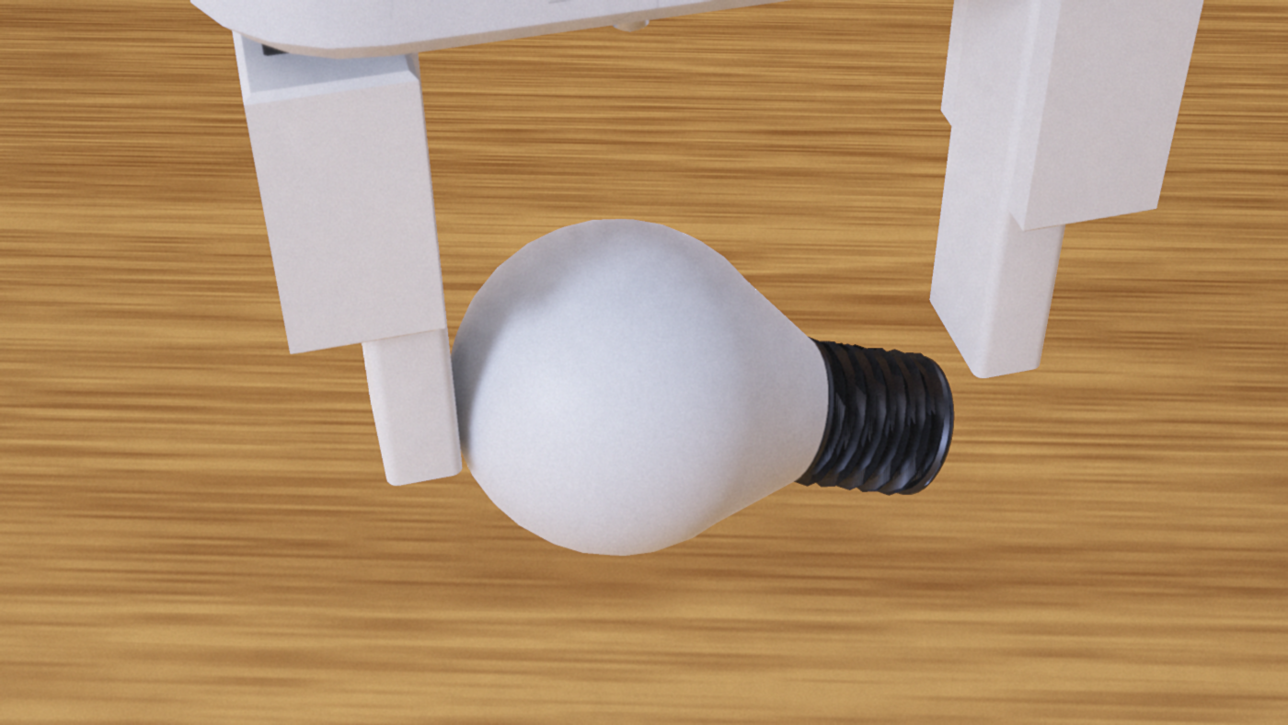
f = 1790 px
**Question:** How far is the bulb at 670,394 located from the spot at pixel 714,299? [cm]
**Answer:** Estimated: 1.8 centimetres.

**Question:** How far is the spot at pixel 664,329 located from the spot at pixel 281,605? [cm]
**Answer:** Estimated: 16.2 centimetres.

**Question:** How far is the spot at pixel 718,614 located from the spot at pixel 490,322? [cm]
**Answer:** Estimated: 13.8 centimetres.

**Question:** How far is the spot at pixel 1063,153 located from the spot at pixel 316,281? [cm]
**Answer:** Estimated: 11.0 centimetres.

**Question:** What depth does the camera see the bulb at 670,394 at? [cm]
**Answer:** About 26.7 centimetres from the camera.

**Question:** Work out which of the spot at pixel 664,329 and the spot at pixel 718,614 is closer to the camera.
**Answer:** Going with the spot at pixel 664,329.

